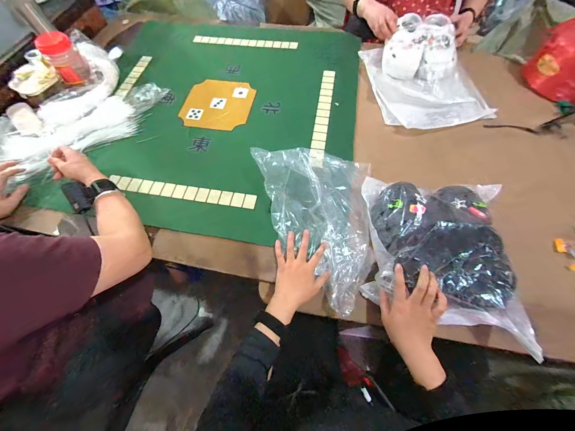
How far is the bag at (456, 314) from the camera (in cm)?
48.8
